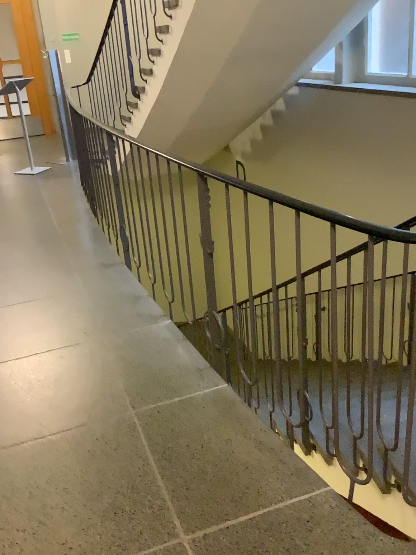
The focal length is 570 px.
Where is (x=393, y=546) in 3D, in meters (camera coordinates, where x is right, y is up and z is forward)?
(0.52, -0.75, 1.65)

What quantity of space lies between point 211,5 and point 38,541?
131 inches

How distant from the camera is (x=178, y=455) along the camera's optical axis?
6.74 feet

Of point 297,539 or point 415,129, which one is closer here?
point 297,539

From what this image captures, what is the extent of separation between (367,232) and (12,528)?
140 centimetres

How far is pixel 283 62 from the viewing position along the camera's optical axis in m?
4.65

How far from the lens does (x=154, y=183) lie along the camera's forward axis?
2885 mm

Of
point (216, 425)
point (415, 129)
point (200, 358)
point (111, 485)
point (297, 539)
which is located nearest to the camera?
point (297, 539)

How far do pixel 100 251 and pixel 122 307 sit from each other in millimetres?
984

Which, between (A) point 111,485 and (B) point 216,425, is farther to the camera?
(B) point 216,425

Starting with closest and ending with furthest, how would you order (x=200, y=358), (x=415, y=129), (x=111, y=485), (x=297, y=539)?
1. (x=297, y=539)
2. (x=111, y=485)
3. (x=200, y=358)
4. (x=415, y=129)

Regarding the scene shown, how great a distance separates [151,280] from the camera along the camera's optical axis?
3.16 meters

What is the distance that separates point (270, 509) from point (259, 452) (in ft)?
0.84

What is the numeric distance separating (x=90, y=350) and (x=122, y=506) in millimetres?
1041

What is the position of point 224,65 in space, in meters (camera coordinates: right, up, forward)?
(0.13, 1.69, 4.48)

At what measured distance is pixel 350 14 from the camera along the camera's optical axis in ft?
13.5

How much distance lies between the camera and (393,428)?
2067 mm

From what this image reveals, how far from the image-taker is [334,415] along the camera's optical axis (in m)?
2.40

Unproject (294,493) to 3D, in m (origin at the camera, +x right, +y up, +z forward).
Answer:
(0.27, -0.68, 1.85)

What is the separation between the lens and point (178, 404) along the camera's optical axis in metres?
2.34

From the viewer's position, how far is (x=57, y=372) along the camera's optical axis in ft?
8.60

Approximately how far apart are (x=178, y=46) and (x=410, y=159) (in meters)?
2.06

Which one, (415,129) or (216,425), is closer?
(216,425)
